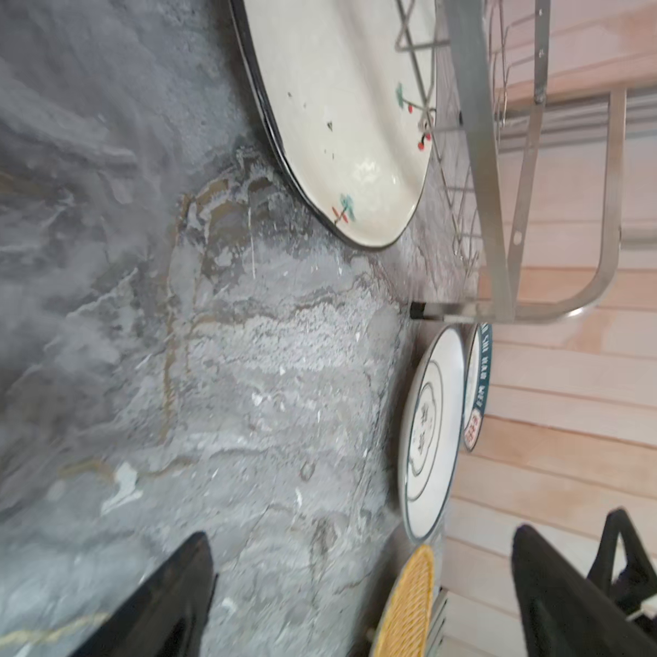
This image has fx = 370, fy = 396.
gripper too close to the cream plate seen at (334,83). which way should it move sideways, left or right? right
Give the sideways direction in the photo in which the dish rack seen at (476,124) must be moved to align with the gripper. left
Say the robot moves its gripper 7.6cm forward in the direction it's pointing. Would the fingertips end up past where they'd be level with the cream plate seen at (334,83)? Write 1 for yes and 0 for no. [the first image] 0
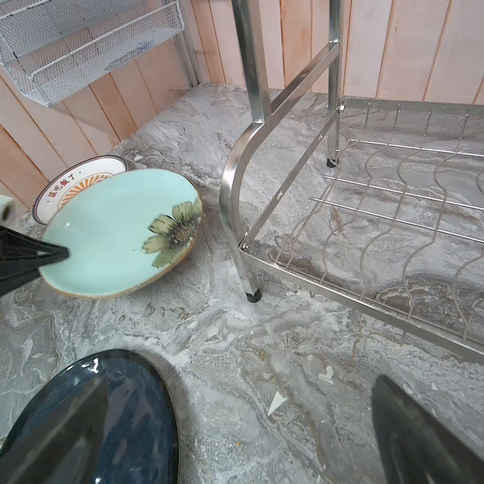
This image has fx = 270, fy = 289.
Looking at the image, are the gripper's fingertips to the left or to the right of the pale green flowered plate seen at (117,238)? right
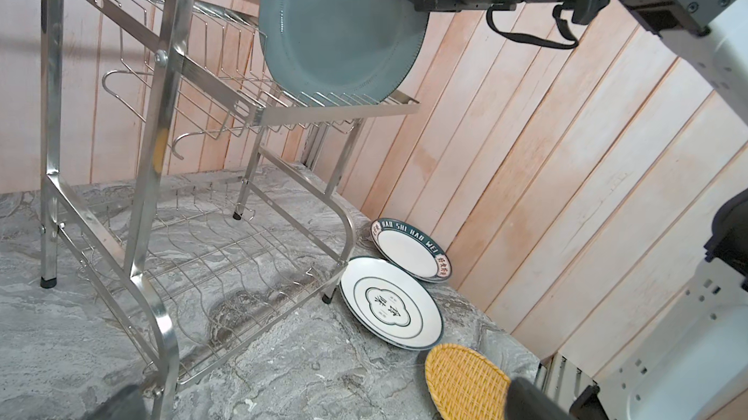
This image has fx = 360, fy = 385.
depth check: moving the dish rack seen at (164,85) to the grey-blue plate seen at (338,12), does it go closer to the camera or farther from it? farther
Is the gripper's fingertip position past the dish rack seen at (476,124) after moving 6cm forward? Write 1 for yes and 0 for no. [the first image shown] 0
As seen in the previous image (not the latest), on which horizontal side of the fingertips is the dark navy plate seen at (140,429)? left
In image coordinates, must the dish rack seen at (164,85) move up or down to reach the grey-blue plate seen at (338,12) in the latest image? up
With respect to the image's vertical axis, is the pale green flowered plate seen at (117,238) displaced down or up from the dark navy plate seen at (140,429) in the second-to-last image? up
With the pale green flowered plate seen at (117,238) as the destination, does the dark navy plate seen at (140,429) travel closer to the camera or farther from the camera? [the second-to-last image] farther
